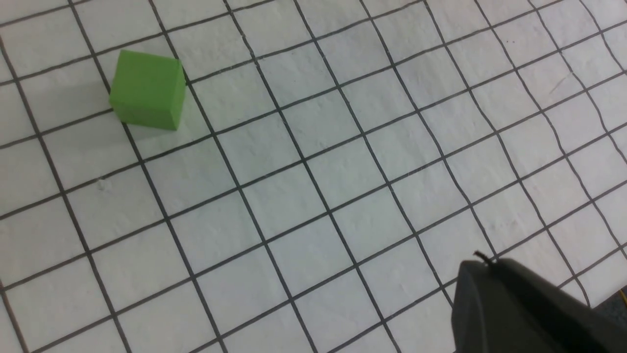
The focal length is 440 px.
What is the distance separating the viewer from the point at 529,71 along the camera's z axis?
0.356m

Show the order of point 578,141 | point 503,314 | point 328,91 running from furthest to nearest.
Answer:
point 578,141, point 328,91, point 503,314

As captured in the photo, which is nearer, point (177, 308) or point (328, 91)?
point (177, 308)

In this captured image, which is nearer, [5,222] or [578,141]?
[5,222]

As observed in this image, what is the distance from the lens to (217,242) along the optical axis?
0.910ft

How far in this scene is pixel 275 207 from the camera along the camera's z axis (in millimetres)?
290

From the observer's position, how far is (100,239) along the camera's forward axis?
265 millimetres

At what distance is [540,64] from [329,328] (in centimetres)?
26.7

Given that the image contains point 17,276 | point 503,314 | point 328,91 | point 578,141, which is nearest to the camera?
point 503,314

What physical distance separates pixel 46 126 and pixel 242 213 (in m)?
0.131

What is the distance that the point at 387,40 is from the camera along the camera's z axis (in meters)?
0.336

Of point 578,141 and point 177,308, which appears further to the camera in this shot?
point 578,141

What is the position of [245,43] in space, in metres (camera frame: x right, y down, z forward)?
(-0.050, -0.098, 0.313)

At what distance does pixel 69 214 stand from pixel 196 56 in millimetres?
130

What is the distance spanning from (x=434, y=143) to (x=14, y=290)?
11.06 inches

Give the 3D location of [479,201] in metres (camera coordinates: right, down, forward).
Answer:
(0.118, 0.014, 0.320)

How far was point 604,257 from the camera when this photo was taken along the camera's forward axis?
330mm

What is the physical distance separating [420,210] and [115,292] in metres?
0.201

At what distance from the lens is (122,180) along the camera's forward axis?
27.5 centimetres

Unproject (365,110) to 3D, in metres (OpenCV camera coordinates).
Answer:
(0.036, -0.052, 0.319)

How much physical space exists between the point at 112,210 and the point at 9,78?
10.6 cm

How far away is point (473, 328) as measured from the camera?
9.9cm

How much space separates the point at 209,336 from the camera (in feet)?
0.866
